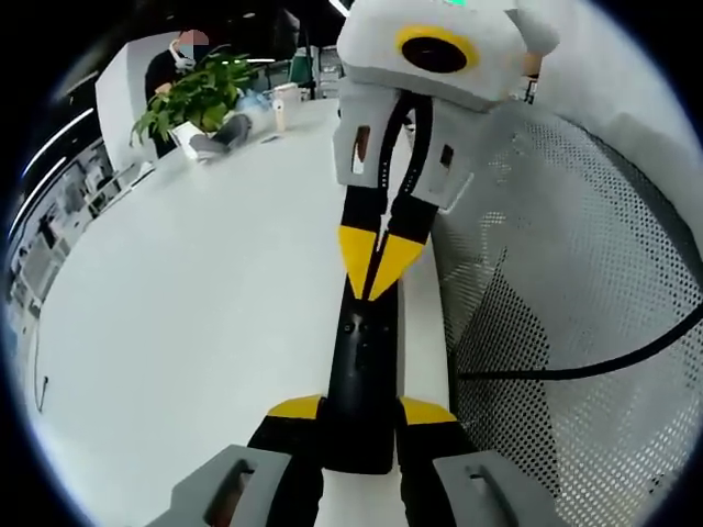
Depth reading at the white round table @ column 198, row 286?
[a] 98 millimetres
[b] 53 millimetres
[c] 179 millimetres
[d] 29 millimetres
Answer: c
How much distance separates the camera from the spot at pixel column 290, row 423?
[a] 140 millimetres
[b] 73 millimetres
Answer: b
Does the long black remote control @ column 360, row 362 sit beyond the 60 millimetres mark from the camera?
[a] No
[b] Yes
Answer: b
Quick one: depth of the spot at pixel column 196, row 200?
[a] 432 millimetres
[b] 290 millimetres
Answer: b
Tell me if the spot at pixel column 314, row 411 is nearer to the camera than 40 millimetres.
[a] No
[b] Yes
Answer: a
